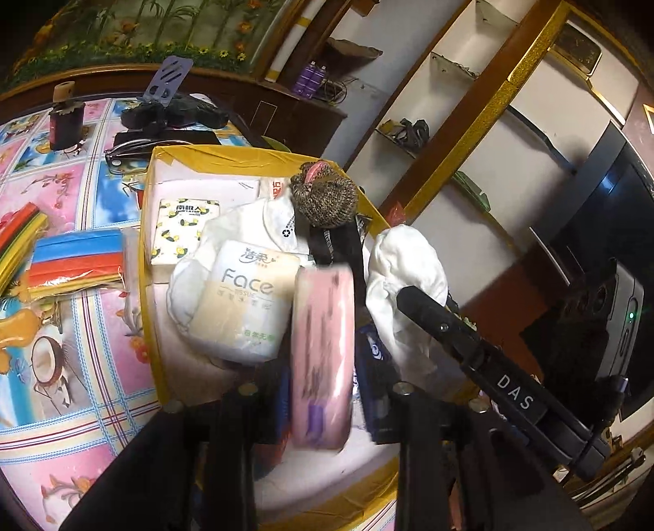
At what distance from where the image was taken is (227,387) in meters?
0.134

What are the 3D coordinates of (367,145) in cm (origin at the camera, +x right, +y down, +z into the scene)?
(21.0, -64.5, 112.5)

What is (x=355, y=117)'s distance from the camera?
136.1 cm

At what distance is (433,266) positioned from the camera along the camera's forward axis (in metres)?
0.159

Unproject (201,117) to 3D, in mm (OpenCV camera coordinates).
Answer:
(-216, -275, 335)

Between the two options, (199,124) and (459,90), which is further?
(459,90)

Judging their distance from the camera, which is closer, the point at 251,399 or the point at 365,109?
the point at 251,399

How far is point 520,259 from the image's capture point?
2.971ft

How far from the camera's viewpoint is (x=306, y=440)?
3.28 inches

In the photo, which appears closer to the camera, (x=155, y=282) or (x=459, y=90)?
(x=155, y=282)

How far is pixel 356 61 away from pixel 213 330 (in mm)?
1824

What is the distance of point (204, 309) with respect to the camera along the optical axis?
0.370 ft

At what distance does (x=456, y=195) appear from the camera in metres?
1.042

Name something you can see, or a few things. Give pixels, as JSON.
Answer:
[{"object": "yellow-rimmed box", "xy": [148, 227]}]

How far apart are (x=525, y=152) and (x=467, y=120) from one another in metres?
0.310

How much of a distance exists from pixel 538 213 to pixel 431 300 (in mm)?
1137

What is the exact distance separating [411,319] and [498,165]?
1.157 meters

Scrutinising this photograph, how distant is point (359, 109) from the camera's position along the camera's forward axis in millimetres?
1329
